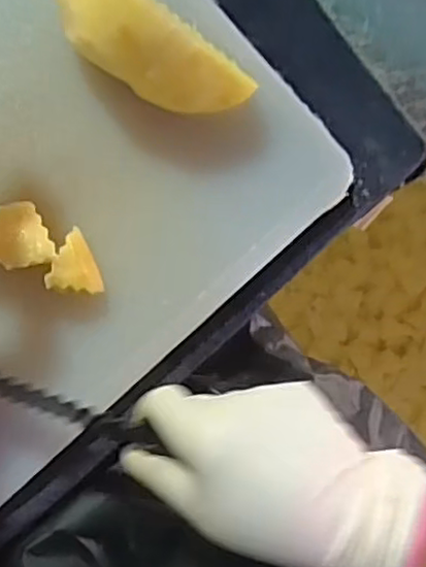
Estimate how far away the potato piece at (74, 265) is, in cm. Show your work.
Edge pixels: (74, 227), (74, 294)
True span ~ 3.6 cm
Apparent span = 294 - 227 = 67 px
Focal length ~ 680 px
Depth = focal length * true span / apparent span = 680 * 3.6 / 67 = 36.5 cm
